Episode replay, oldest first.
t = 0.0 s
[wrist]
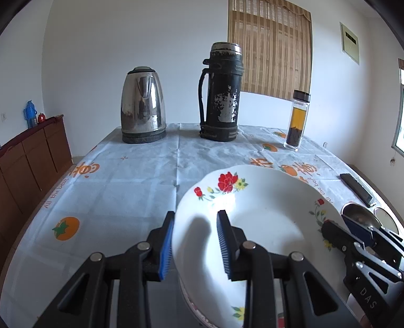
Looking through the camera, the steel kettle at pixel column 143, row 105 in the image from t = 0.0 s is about 44.8 cm away.
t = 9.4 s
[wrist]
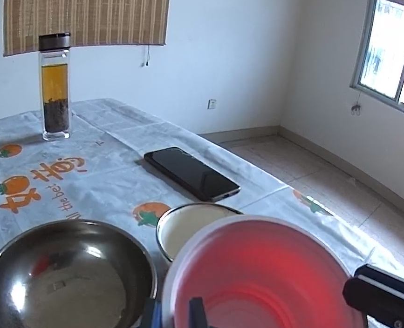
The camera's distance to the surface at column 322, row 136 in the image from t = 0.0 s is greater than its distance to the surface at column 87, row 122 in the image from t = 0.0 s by 32.3 cm.
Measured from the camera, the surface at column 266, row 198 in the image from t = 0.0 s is 16.3 cm away.
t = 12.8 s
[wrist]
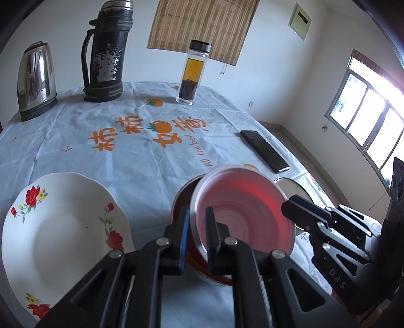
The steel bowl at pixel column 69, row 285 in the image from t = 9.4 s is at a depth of 18.8 cm.
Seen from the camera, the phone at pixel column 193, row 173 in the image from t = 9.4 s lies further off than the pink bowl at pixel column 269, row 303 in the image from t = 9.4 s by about 28.2 cm.
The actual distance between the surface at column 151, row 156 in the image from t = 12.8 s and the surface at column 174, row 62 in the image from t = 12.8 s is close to 170.1 cm.
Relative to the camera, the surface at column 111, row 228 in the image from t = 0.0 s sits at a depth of 19.8 cm.
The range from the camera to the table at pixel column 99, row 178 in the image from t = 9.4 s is 40.3 cm.
